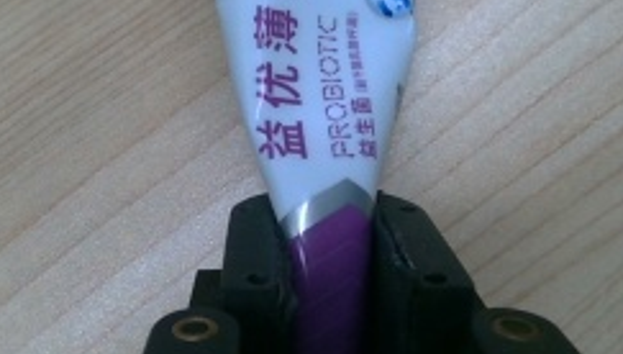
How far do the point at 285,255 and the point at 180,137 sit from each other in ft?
0.16

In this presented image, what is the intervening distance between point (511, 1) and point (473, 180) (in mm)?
39

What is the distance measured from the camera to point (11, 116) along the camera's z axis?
0.12 meters

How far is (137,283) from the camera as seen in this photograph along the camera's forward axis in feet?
0.39

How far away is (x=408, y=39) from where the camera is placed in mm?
104

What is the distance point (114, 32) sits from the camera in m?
0.13

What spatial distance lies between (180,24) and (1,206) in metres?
0.06

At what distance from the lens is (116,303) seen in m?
0.12

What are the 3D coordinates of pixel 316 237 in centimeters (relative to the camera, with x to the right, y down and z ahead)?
(0.1, 1.0, 8.8)

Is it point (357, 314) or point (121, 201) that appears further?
point (121, 201)

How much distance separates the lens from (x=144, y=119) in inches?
4.88

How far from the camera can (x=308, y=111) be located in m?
0.09

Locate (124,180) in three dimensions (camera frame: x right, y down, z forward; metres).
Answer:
(-0.042, 0.001, 0.122)

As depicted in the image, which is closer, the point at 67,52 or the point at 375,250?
the point at 375,250

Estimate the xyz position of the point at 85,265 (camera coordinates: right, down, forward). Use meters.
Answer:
(-0.051, 0.020, 0.120)

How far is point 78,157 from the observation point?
0.12 metres

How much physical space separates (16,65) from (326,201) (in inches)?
3.39

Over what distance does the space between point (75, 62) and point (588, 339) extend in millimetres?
126

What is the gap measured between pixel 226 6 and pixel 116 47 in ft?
0.14

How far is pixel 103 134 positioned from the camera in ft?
0.41

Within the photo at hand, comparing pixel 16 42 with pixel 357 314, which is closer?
pixel 357 314
